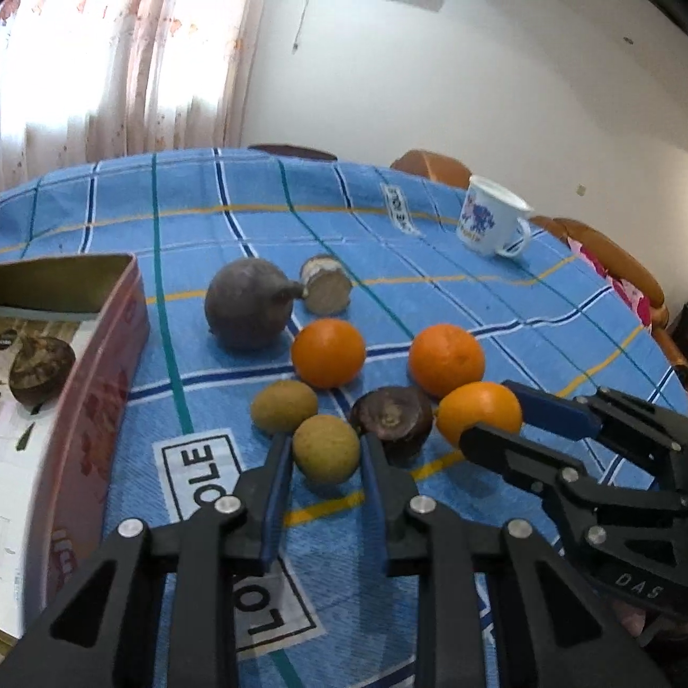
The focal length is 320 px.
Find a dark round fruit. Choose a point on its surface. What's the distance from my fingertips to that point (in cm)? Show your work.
Where the fingertips would meet: at (325, 446), depth ≈ 13.1 cm
Dark round fruit: at (398, 414), depth ≈ 13.8 cm
Ahead = object depth - fingertip depth = 13.8 - 13.1 = 0.7 cm
Right of the fingertips ≈ 3.2 cm
Down from the fingertips ≈ -1.2 cm
Total distance = sqrt(ahead^2 + right^2 + down^2) = sqrt(0.7^2 + 3.2^2 + (-1.2)^2) = 3.5 cm
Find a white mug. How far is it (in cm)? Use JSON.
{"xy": [492, 220], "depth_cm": 37.3}
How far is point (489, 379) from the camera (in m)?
0.204
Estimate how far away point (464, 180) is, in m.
1.198
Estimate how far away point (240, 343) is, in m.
0.165
